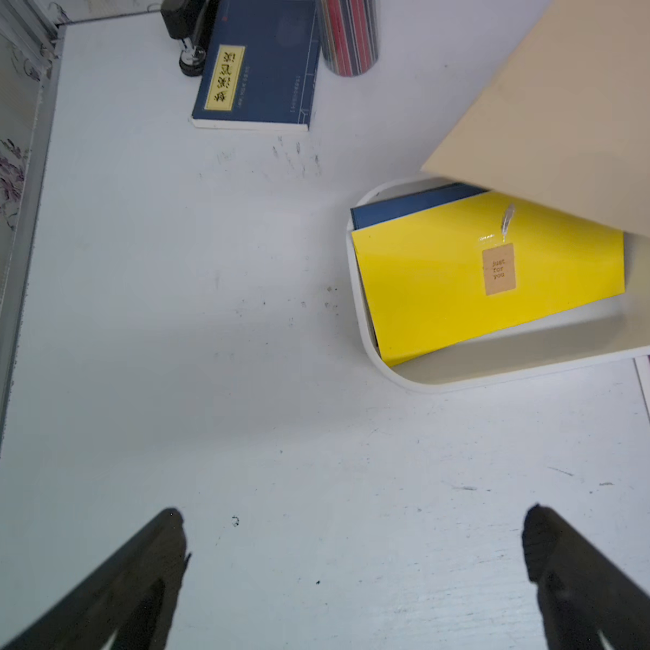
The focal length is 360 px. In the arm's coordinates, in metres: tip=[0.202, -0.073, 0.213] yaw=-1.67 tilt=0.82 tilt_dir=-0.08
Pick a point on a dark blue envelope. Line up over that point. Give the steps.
Dark blue envelope: at (412, 206)
Spot straight below the gripper: (370, 483)
Offset right in the image ~ 0.034 m
Offset up in the image ~ 0.180 m
Image right, in the arm's axes = (cos(yaw), sin(yaw)) = (cos(-1.67), sin(-1.67)) = (-0.099, -0.995)
Image up, in the arm's axes = (-sin(yaw), cos(yaw)) = (0.995, -0.099)
Move = offset right * image right + offset up * image up = 0.034 * (-0.099, -0.995) + 0.180 * (0.995, -0.099) = (0.176, -0.052) m
Goal = tip + move = (0.202, -0.073) + (0.176, -0.052) = (0.378, -0.125) m
Distance to move = sqrt(0.176**2 + (-0.052)**2) = 0.184 m
Already lined up (within 0.02 m)? 0.184 >= 0.02, so no
